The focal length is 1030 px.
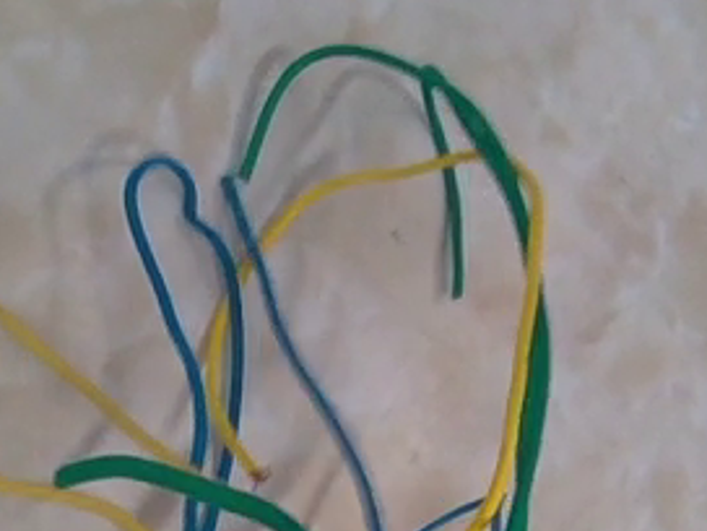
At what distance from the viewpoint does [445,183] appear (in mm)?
306

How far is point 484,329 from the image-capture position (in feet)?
0.984

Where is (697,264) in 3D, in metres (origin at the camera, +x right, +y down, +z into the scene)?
(0.118, 0.001, 0.374)

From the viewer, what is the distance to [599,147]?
1.170ft

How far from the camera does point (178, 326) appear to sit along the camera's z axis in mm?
235

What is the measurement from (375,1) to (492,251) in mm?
79

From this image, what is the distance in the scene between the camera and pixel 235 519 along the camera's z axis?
0.761 ft

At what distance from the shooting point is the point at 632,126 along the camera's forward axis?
1.219 feet

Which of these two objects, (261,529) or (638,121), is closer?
(261,529)

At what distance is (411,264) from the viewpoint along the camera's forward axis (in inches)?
11.39

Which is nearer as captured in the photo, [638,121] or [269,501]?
[269,501]

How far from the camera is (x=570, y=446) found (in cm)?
30.8

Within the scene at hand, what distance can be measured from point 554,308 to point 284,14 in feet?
0.388

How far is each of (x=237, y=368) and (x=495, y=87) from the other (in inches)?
5.40

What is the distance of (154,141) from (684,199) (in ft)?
0.684

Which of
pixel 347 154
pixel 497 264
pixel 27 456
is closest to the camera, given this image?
pixel 27 456

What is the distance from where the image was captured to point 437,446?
27.7 cm

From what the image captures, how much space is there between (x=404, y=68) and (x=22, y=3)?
0.115 metres

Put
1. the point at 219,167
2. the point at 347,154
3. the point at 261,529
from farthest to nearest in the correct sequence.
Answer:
the point at 347,154 > the point at 219,167 > the point at 261,529

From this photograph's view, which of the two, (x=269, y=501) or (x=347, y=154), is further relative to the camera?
(x=347, y=154)

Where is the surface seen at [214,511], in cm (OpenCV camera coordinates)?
(-3.2, 5.6, 22.8)

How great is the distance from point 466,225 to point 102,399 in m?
0.130

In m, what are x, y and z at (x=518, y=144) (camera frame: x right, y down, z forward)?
(0.050, -0.036, 0.331)
